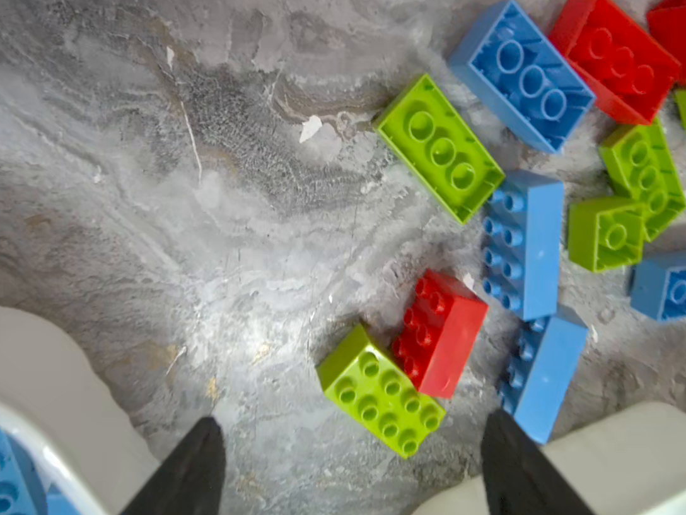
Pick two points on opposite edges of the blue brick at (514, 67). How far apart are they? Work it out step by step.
Actual span ≈ 6.9 cm
Endpoints: (473, 25), (574, 127)
Span in pixels = √((574 − 473)² + (127 − 25)²) = 144 px
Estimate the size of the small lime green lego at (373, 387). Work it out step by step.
Actual span ≈ 6.7 cm
Endpoints: (334, 351), (426, 436)
Span in pixels = √((426 − 334)² + (436 − 351)²) = 125 px
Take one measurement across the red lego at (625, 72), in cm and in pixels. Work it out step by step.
Actual span ≈ 6.9 cm
Endpoints: (561, 13), (661, 105)
Span in pixels = √((661 − 561)² + (105 − 13)²) = 136 px
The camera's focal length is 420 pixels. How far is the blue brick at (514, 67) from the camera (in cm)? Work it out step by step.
Depth = focal length × actual span / span in pixels = 420 × 6.9 / 144 = 20.1 cm
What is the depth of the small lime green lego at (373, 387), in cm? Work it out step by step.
Depth = focal length × actual span / span in pixels = 420 × 6.7 / 125 = 22.5 cm
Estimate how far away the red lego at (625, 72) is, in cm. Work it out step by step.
Depth = focal length × actual span / span in pixels = 420 × 6.9 / 136 = 21.3 cm
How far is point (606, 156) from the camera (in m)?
0.23
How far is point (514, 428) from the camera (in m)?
0.09
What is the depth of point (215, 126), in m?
0.18
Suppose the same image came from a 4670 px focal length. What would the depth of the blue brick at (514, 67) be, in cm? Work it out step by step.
Depth = focal length × actual span / span in pixels = 4670 × 6.9 / 144 = 223.8 cm
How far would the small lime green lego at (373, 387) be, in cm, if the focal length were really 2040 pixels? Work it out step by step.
Depth = focal length × actual span / span in pixels = 2040 × 6.7 / 125 = 109.3 cm
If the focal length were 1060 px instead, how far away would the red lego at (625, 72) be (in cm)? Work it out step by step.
Depth = focal length × actual span / span in pixels = 1060 × 6.9 / 136 = 53.8 cm
